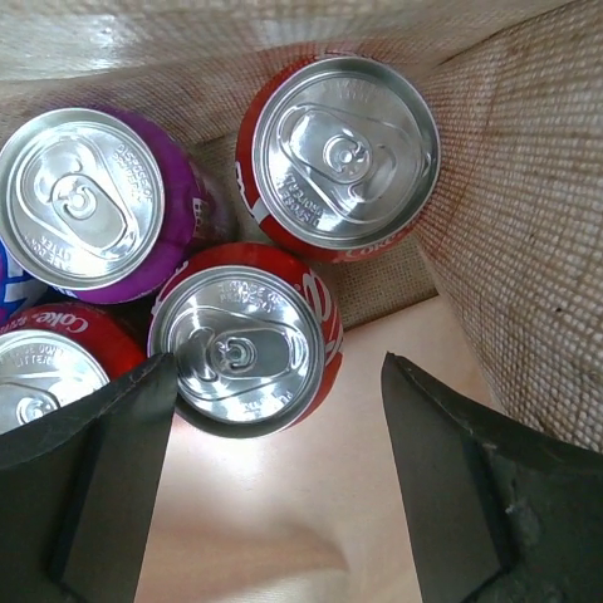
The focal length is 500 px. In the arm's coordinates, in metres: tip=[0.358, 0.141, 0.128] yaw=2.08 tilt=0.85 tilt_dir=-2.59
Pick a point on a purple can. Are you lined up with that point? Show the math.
Purple can: pixel (79, 202)
Where the gripper would land, going straight down: (277, 366)
Offset right in the picture ~ -0.058 m
Offset up in the picture ~ 0.050 m
Picture right, in the arm's axes = (cos(yaw), sin(yaw)) = (cos(2.08), sin(2.08)) = (-0.487, 0.873)
Picture up, in the arm's axes = (-sin(yaw), cos(yaw)) = (-0.873, -0.487)
Move = offset right * picture right + offset up * picture up = -0.058 * (-0.487, 0.873) + 0.050 * (-0.873, -0.487) = (-0.015, -0.075) m
Target = tip + move = (0.358, 0.141) + (-0.015, -0.075) = (0.343, 0.066) m
Length of the move = sqrt((-0.015)**2 + (-0.075)**2) = 0.076 m
Lined up (within 0.02 m)? 0.076 >= 0.02, so no
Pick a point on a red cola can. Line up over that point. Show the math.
Red cola can: pixel (244, 356)
Where the gripper would land, going straight down: (277, 366)
Offset right in the picture ~ -0.009 m
Offset up in the picture ~ 0.004 m
Picture right, in the arm's axes = (cos(yaw), sin(yaw)) = (cos(2.08), sin(2.08)) = (-0.487, 0.873)
Picture up, in the arm's axes = (-sin(yaw), cos(yaw)) = (-0.873, -0.487)
Move = offset right * picture right + offset up * picture up = -0.009 * (-0.487, 0.873) + 0.004 * (-0.873, -0.487) = (0.001, -0.010) m
Target = tip + move = (0.358, 0.141) + (0.001, -0.010) = (0.359, 0.131) m
Length of the move = sqrt(0.001**2 + (-0.010)**2) = 0.010 m
Already lined up (within 0.02 m)? 0.010 < 0.02, so yes
